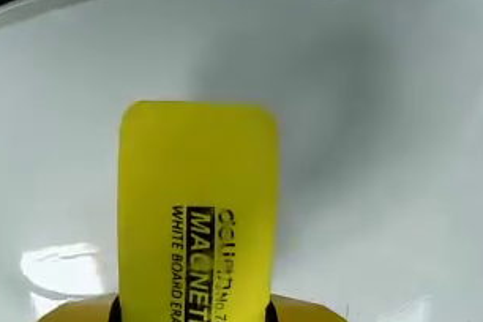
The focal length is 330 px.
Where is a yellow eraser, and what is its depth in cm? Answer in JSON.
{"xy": [196, 163], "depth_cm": 9.0}
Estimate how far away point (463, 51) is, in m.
0.183
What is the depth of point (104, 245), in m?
0.181
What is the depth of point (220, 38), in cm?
17.9
